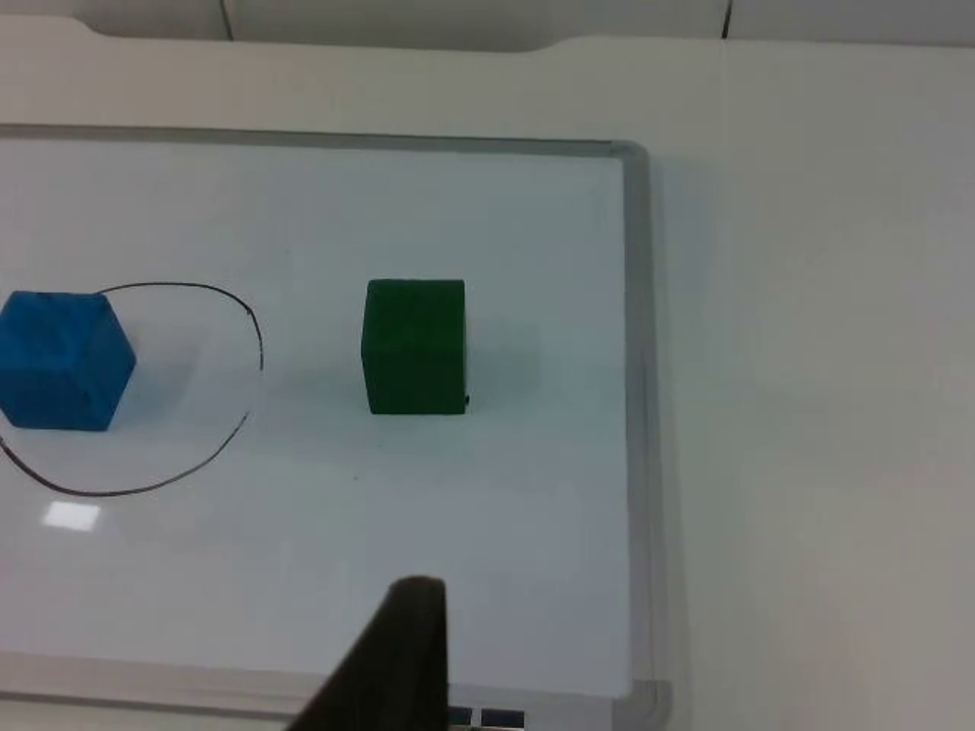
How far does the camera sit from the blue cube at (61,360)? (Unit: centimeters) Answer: Roughly 43.3 cm from the viewpoint.
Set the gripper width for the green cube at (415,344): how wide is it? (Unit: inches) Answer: Around 1.9 in, I'd say.
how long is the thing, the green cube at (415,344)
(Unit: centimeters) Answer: It comes to about 6.8 cm.
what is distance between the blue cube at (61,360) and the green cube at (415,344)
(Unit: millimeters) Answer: Looks like 163 mm.
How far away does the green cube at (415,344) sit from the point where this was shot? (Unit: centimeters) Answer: About 43.2 cm.
